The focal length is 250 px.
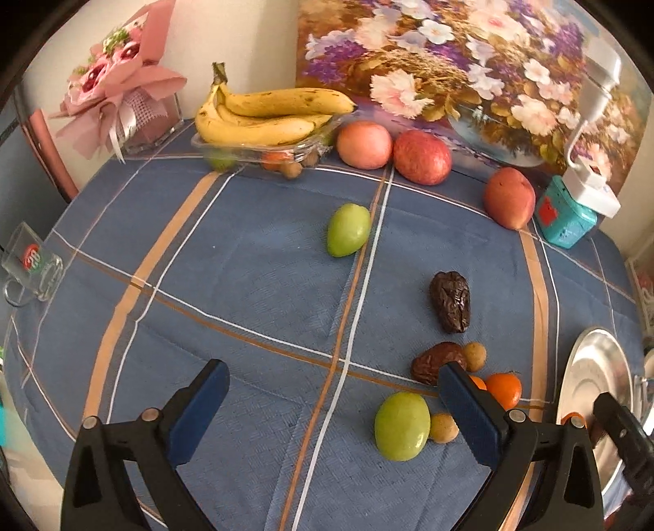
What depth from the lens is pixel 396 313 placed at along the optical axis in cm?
21.2

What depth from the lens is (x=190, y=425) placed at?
0.215ft

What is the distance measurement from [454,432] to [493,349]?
91mm

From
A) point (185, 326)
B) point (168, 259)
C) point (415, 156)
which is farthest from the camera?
point (415, 156)

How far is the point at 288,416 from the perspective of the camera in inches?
6.65

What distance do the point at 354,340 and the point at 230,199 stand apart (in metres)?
0.218

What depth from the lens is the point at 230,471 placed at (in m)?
0.144

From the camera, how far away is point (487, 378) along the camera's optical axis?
0.170 metres

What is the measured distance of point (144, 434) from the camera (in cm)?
5.0

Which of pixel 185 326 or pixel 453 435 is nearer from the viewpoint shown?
pixel 453 435

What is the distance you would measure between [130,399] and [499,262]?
15.96 inches

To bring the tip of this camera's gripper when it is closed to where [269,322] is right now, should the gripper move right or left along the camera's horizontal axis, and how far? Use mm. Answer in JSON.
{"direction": "left", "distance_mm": 50}

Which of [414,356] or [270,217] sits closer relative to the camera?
[414,356]

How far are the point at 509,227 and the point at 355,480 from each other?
0.328 meters

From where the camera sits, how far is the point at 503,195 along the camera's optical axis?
0.780 ft

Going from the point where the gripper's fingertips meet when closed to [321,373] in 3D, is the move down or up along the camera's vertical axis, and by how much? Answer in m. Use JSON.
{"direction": "down", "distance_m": 0.032}

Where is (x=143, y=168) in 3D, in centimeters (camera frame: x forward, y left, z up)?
(32.2, 34.0, 21.4)

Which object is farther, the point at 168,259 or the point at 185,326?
the point at 168,259

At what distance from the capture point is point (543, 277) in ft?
0.746

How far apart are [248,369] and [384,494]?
0.487ft

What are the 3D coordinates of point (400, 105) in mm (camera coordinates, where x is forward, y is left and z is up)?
(272, -97, 252)

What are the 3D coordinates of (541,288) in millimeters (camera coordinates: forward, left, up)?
(219, -248, -2)

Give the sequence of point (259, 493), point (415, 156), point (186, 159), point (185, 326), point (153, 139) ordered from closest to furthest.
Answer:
1. point (259, 493)
2. point (185, 326)
3. point (415, 156)
4. point (186, 159)
5. point (153, 139)

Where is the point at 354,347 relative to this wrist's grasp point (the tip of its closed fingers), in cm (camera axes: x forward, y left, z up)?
(6.6, -1.9, -1.4)

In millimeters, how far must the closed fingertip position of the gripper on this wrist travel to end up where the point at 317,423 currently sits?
77

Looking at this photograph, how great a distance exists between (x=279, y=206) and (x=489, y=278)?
24.2 cm

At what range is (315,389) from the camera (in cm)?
18.0
